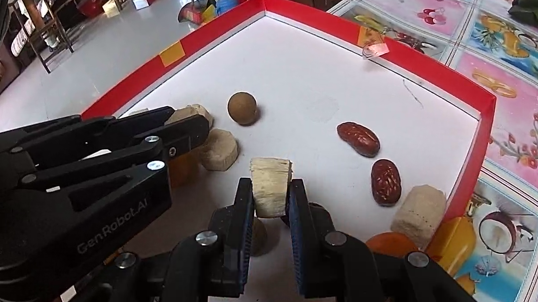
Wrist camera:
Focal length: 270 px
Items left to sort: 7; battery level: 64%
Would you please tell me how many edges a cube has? A cube has 12 edges.
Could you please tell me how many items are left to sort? There are 7 items left to sort.
Ignore everything else; how wide is the brown round fruit at column 243, row 108? I'd say 0.8 inches.
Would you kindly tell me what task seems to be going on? The gripper seems to be picking up or placing small items on the bordered surface.
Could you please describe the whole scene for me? A black gripper reaches over a white surface with a raised red border, where several small food-like items are scattered. The surface rests on a colourful cloth printed with fruit and flowers. Part of a grey floor shows in the upper left.
How far is it from the pale wedge at column 270, row 182 over to the brown round fruit at column 243, row 108? Best guess: 3.2 inches.
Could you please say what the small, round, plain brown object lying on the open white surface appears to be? It looks like a small round brown fruit, possibly a longan.
